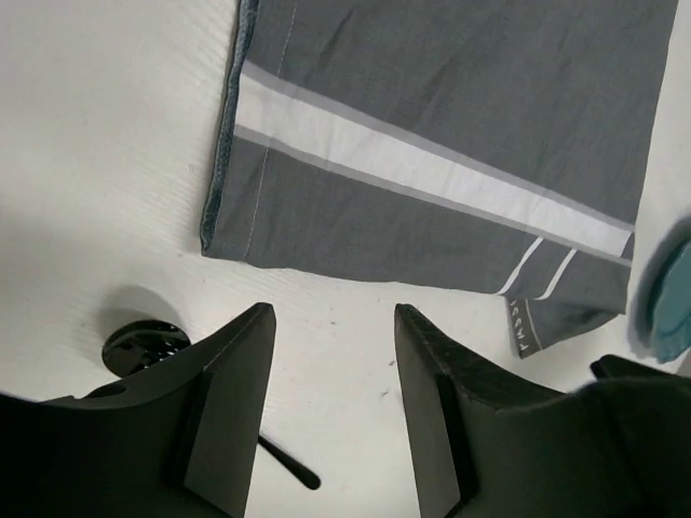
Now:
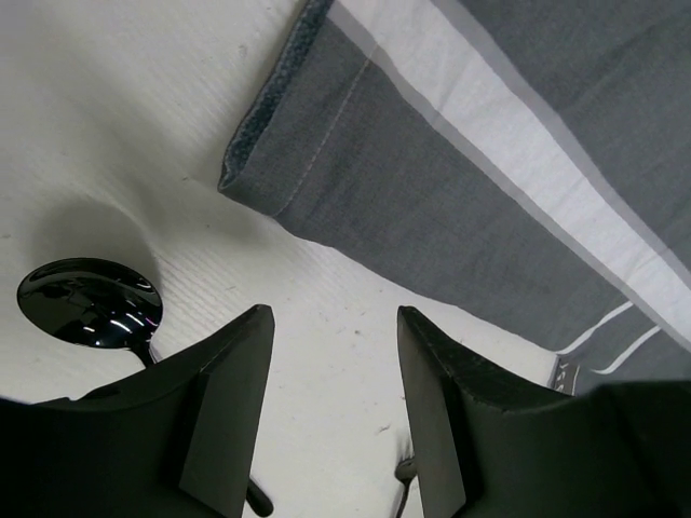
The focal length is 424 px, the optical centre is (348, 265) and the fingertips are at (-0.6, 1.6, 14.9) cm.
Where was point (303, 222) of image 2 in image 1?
[262, 258]
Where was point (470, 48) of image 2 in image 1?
[332, 115]
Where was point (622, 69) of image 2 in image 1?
[443, 89]
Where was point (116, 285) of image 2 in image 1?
[157, 334]
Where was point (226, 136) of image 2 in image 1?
[197, 220]
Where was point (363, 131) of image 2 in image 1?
[279, 190]
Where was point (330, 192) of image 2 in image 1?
[272, 234]
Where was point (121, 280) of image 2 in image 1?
[160, 328]
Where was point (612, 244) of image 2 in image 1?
[502, 200]
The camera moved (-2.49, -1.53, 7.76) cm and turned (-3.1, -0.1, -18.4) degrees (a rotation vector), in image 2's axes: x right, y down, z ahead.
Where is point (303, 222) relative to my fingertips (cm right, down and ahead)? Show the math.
In image 1: (262, 258)
Lens distortion: small
Without the rotation = (262, 258) rotated by (3.1, 0.1, 18.4) degrees = (273, 209)
Shift in x = 273 − 303 = -30 px
Pixels from centre = 273 − 348 = -75 px
Depth = (focal length × move right − pixels from centre × move ahead) ÷ shift = (424 × (-2.49) − (-75) × 7.76) ÷ (-30) = (-1055.76 − (-582)) ÷ (-30) = -473.76 ÷ (-30) = 15.8 cm
Right of the camera = (x − centre x) × depth ÷ focal length = (303 − 348) × 15.8 ÷ 424 = -1.7 cm
Down from the camera = (y − centre y) × depth ÷ focal length = (222 − 265) × 15.8 ÷ 424 = -1.6 cm
Offset = (right, down, depth) − fingertips = (-1.7, -1.6, 15.8) − (-0.6, 1.6, 14.9) = (-1.1, -3.2, 0.9) cm
Between the fingers? no
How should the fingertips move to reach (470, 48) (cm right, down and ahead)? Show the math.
In image 1: (332, 115)
Lens distortion: small
Without the rotation = (332, 115) rotated by (3.1, 0.1, 18.4) degrees = (385, 92)
Shift in x = 385 − 470 = -85 px
Pixels from centre = 385 − 348 = 37 px
Depth = (focal length × move right − pixels from centre × move ahead) ÷ shift = (424 × (-2.49) − 37 × 7.76) ÷ (-85) = (-1055.76 − 287.12) ÷ (-85) = -1342.88 ÷ (-85) = 15.8 cm
Right of the camera = (x − centre x) × depth ÷ focal length = (470 − 348) × 15.8 ÷ 424 = 4.5 cm
Down from the camera = (y − centre y) × depth ÷ focal length = (48 − 265) × 15.8 ÷ 424 = -8.1 cm
Offset = (right, down, depth) − fingertips = (4.5, -8.1, 15.8) − (-0.6, 1.6, 14.9) = (5.1, -9.7, 0.9) cm
Between the fingers? no
